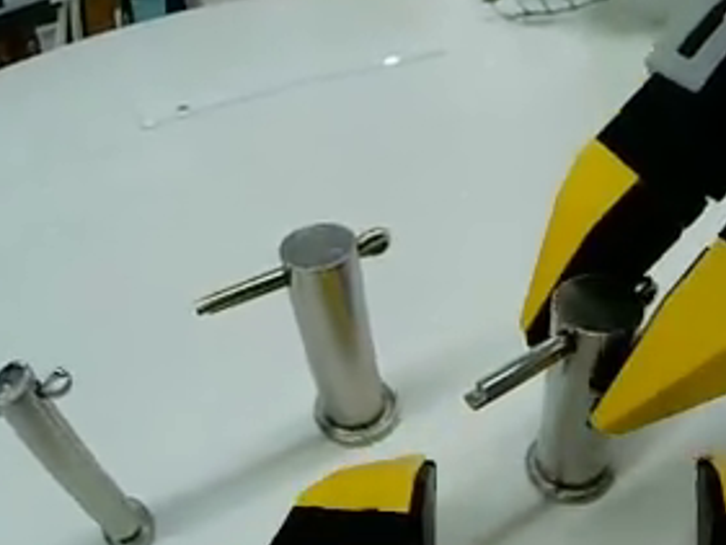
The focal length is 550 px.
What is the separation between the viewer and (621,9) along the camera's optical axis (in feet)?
2.263

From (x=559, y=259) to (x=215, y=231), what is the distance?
0.195 metres

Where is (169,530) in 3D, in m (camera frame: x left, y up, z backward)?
(0.063, -0.074, -0.143)

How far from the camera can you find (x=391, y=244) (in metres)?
0.245

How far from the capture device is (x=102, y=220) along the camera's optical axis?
28.9 cm

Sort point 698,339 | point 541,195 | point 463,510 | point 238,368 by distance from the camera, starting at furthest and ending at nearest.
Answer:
point 541,195 → point 238,368 → point 463,510 → point 698,339

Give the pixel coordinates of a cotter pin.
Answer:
(507,370)

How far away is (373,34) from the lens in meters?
0.579

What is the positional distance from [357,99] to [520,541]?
0.342 metres

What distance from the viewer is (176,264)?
0.247 m

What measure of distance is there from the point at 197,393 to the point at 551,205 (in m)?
0.184

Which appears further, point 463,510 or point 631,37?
point 631,37

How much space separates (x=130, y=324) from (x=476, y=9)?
25.97 inches

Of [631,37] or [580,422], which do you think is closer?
[580,422]

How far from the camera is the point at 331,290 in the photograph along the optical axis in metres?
0.129

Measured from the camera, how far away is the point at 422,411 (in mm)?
168

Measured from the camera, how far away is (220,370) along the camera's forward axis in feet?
0.632

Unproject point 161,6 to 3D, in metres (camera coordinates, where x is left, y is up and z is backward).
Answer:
(1.876, 2.092, -4.055)
